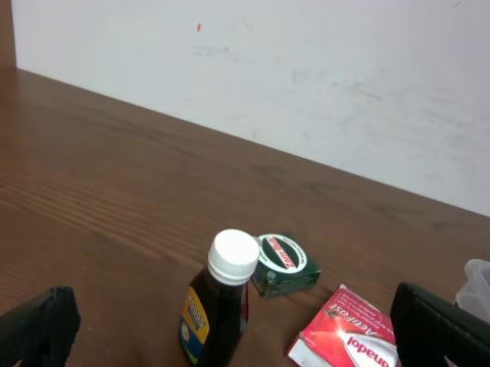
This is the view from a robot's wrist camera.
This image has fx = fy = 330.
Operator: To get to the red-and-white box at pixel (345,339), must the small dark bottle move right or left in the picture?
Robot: Right
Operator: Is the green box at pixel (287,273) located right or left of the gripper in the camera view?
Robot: Right
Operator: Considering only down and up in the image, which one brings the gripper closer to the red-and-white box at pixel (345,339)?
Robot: Down
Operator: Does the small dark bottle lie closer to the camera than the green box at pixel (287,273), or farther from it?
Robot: Closer
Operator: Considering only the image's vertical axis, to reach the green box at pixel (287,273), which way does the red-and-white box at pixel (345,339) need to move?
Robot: Up
